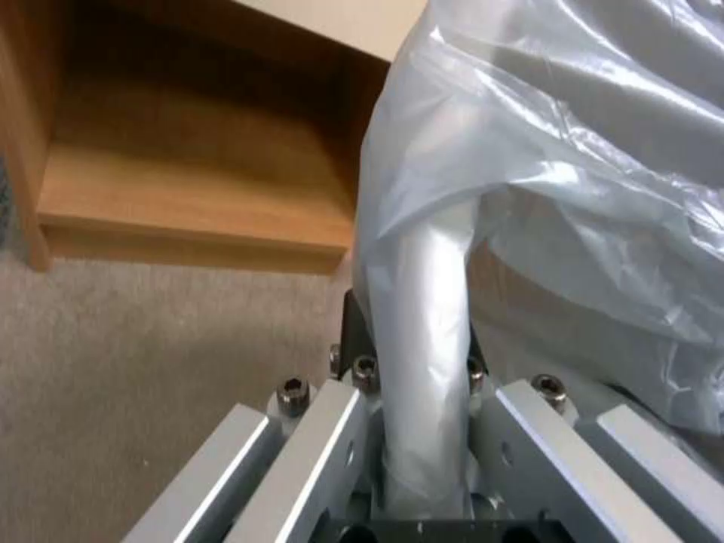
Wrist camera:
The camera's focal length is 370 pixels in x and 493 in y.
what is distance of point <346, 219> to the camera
53.8 cm.

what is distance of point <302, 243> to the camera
48.4 cm.

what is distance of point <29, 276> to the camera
38.6 cm.

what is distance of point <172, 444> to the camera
37.7 cm.

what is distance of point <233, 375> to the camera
43.8 cm.

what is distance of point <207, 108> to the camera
51.7 cm.

